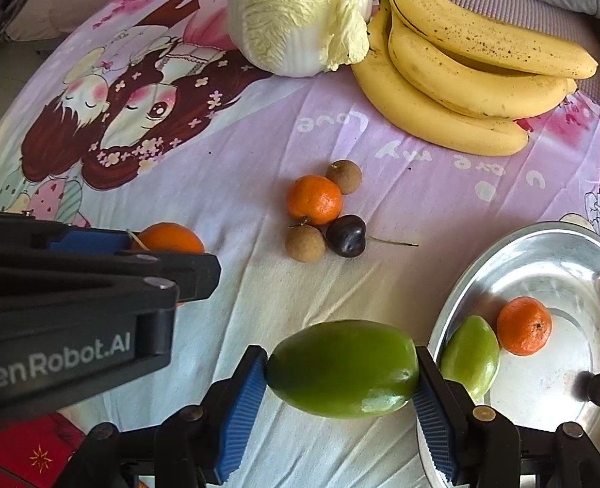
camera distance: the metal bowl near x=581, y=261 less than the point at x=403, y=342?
No

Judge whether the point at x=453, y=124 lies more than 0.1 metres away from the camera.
Yes

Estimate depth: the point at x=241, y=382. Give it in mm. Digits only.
92

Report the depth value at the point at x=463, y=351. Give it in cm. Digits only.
16.1

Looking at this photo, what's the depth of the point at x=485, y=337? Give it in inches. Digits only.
6.3

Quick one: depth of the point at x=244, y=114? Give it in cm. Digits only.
25.4

